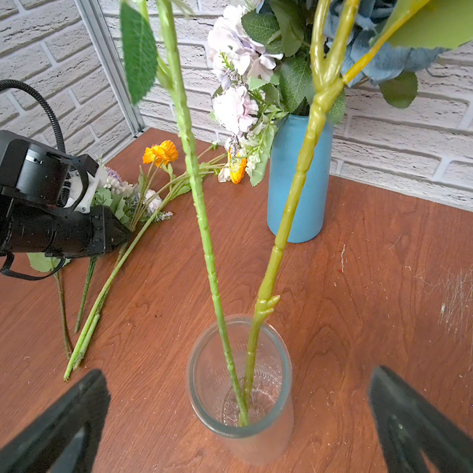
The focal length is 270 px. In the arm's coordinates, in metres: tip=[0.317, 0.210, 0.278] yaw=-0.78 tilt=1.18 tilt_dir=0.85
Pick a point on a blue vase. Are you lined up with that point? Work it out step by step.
Blue vase: at (288, 140)
Going straight down, the gripper lands at: (267, 444)
Gap right in the picture ≈ 0.055 m
Gap up in the picture ≈ 0.268 m
Picture right, in the arm's axes = (cos(yaw), sin(yaw)) = (cos(-0.78), sin(-0.78)) = (0.711, -0.703)
Picture up, in the arm's axes = (-sin(yaw), cos(yaw)) = (0.703, 0.711)
Move = gap right × picture right + gap up × picture up = 0.055 × (0.711, -0.703) + 0.268 × (0.703, 0.711) = (0.228, 0.152) m
Goal = tip + move = (0.317, 0.210) + (0.228, 0.152) = (0.545, 0.362) m
Length of the move = √(0.228² + 0.152²) = 0.274 m
Lined up (within 0.02 m)? 0.274 ≥ 0.02, so no
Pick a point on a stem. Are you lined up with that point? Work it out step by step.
Stem: at (67, 342)
Going straight down, the gripper lands at: (267, 444)
Gap right in the picture ≈ -0.294 m
Gap up in the picture ≈ 0.120 m
Picture right, in the arm's axes = (cos(yaw), sin(yaw)) = (cos(-0.78), sin(-0.78)) = (0.711, -0.703)
Picture up, in the arm's axes = (-sin(yaw), cos(yaw)) = (0.703, 0.711)
Move = gap right × picture right + gap up × picture up = -0.294 × (0.711, -0.703) + 0.120 × (0.703, 0.711) = (-0.125, 0.292) m
Goal = tip + move = (0.317, 0.210) + (-0.125, 0.292) = (0.192, 0.502) m
Length of the move = √((-0.125)² + 0.292²) = 0.318 m
Lined up (within 0.02 m)? 0.318 ≥ 0.02, so no
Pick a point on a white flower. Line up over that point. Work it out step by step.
White flower: at (235, 110)
Going straight down, the gripper lands at: (267, 444)
Gap right in the picture ≈ -0.001 m
Gap up in the picture ≈ 0.219 m
Picture right, in the arm's axes = (cos(yaw), sin(yaw)) = (cos(-0.78), sin(-0.78)) = (0.711, -0.703)
Picture up, in the arm's axes = (-sin(yaw), cos(yaw)) = (0.703, 0.711)
Move = gap right × picture right + gap up × picture up = -0.001 × (0.711, -0.703) + 0.219 × (0.703, 0.711) = (0.153, 0.156) m
Goal = tip + move = (0.317, 0.210) + (0.153, 0.156) = (0.470, 0.366) m
Length of the move = √(0.153² + 0.156²) = 0.219 m
Already lined up (within 0.02 m)? 0.219 ≥ 0.02, so no
